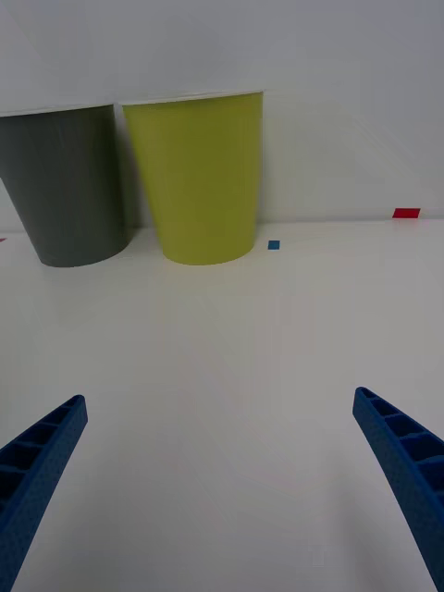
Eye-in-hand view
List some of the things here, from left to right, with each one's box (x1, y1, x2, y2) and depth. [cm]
dark gray cup: [0, 105, 128, 267], 50.0 cm
yellow-green cup: [123, 92, 263, 265], 46.7 cm
blue tape square: [268, 240, 280, 250], 60.9 cm
red tape piece: [392, 208, 421, 218], 66.6 cm

